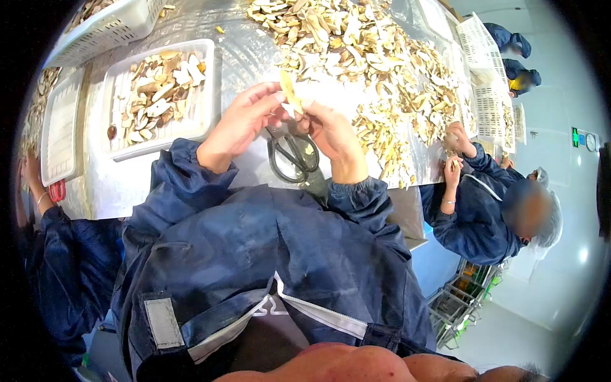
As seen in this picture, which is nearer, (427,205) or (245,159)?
(245,159)

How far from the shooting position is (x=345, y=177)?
0.345 m

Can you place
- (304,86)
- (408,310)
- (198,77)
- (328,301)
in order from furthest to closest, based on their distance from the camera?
(304,86)
(198,77)
(408,310)
(328,301)

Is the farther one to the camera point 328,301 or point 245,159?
point 245,159

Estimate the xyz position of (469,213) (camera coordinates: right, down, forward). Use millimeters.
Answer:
(598, 82, 590)

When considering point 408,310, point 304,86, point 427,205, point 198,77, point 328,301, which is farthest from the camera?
point 427,205

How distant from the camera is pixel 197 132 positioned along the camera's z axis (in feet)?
0.995

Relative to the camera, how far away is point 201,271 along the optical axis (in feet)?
0.490

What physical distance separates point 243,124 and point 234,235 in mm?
154

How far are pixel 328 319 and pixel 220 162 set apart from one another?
24.8 centimetres

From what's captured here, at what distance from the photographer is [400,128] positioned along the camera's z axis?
0.496 metres

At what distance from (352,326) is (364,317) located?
0.020 meters

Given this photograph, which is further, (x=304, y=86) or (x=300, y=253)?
(x=304, y=86)

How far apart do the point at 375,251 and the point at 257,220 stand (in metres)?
0.168

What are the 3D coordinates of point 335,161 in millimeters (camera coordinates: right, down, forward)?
(33, -53, 343)

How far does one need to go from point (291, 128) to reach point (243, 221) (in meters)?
0.251

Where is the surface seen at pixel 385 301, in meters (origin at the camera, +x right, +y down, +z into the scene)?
(0.076, 0.120, 0.182)

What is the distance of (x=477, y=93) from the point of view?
70.5cm

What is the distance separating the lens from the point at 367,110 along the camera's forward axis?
44.7 cm

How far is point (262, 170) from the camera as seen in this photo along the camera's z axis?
0.379m

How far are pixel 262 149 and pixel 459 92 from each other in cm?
91.1

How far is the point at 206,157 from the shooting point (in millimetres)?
246

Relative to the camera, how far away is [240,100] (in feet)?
0.831
